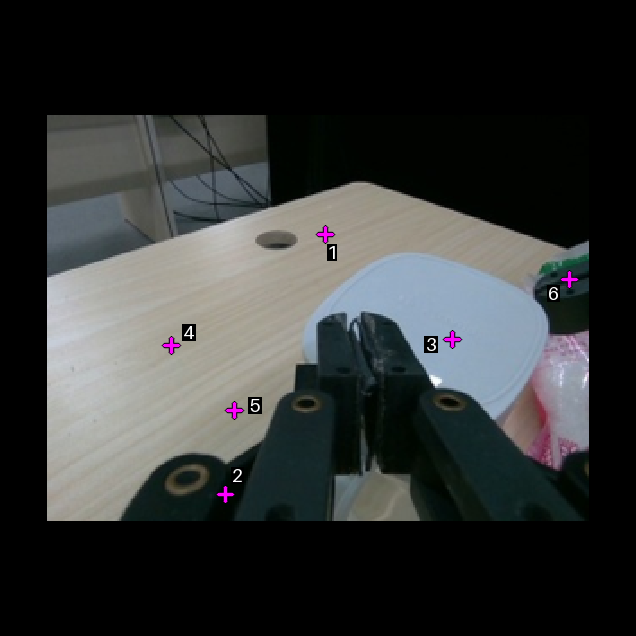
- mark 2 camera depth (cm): 5.8
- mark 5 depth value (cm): 24.2
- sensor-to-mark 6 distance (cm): 15.7
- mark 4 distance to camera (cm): 28.9
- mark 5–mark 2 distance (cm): 19.1
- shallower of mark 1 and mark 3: mark 3
